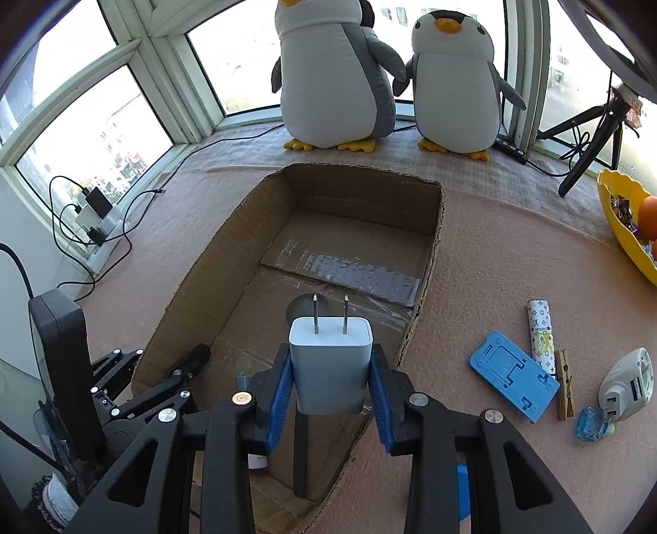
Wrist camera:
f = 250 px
Operator: Please tell me the depth of the blue phone stand near column 512, row 376 as seen from the camera. Roughly is fine.
Robot: approx. 0.14 m
Operator: Please tell me the depth of point column 493, row 123 as seen from the camera. Roughly is fine.
Robot: approx. 0.23 m
Operator: Please tell me the depth of the patterned tube near column 542, row 332 as seen from the camera. Roughly is fine.
Robot: approx. 0.15 m
